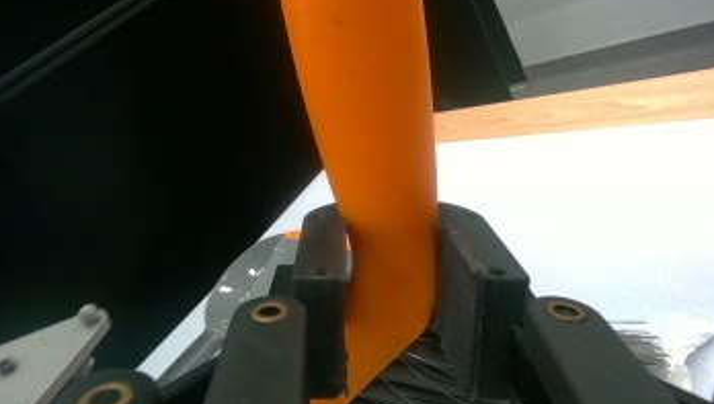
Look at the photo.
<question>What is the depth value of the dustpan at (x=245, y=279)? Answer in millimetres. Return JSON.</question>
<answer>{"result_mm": 500}</answer>
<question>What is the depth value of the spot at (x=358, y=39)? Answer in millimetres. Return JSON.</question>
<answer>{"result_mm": 81}</answer>
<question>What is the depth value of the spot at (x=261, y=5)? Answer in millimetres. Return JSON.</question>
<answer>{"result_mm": 738}</answer>
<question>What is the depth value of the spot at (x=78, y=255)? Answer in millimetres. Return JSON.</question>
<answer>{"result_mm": 565}</answer>
